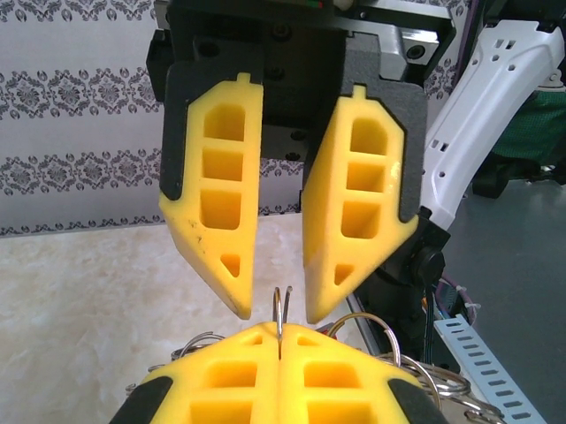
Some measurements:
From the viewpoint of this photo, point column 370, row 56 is 10.1 centimeters away.
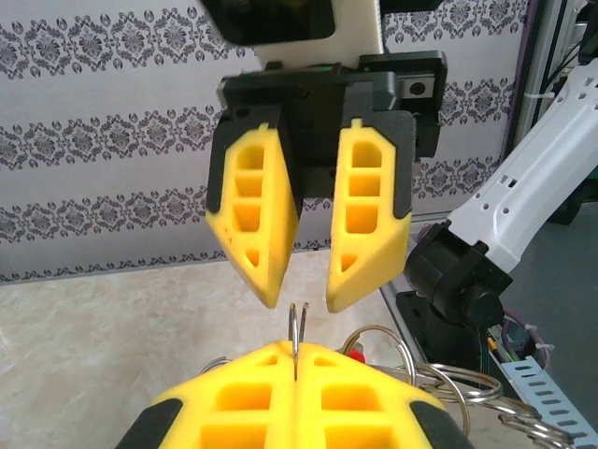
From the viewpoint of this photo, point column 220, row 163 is 13.8 centimeters away.
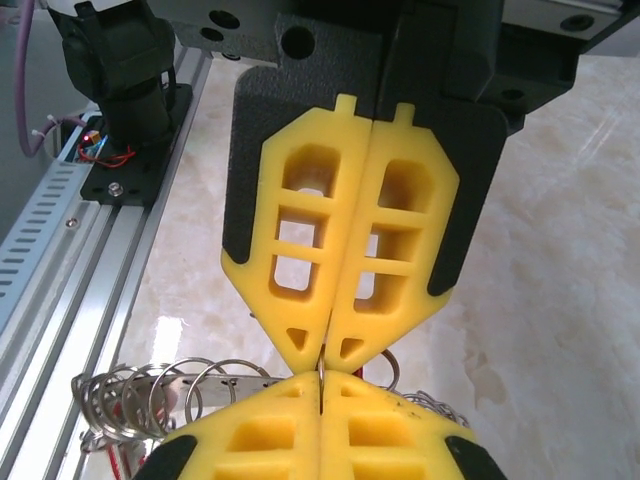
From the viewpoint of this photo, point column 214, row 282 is 33.3 centimeters away.
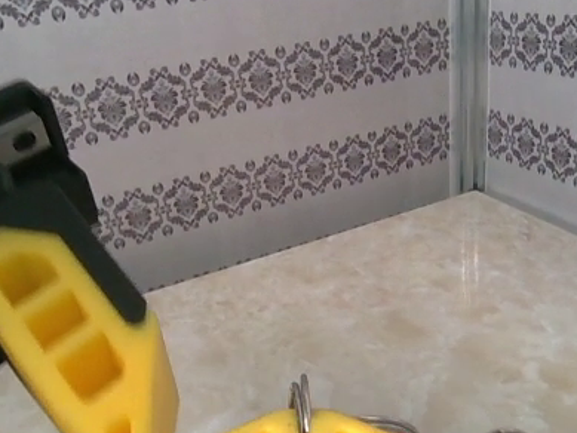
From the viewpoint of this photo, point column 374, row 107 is 79.5 centimeters away.
